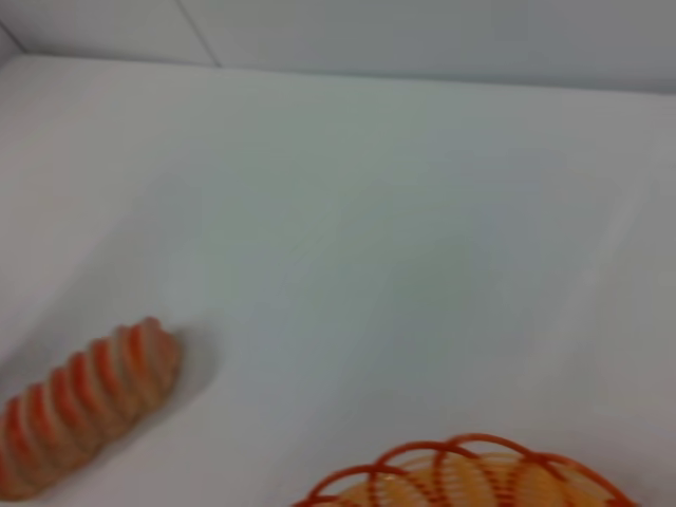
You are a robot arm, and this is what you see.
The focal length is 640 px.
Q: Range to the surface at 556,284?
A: around 333mm
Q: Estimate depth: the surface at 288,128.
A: around 503mm
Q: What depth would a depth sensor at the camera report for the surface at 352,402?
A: around 339mm
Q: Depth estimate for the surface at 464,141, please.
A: around 420mm
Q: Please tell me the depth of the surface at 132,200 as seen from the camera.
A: around 529mm
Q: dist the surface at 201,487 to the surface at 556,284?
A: around 216mm
